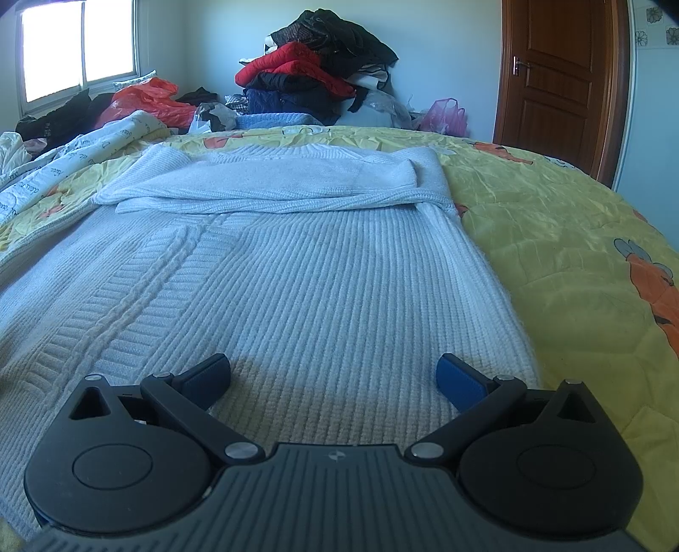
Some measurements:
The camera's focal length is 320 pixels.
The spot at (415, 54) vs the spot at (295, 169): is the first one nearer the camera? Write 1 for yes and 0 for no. 0
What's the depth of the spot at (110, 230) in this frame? Depth: 27.2 centimeters.
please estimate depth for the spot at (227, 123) The depth is 85.0 centimeters.
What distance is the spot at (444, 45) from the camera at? It's roughly 163.9 centimeters from the lens.
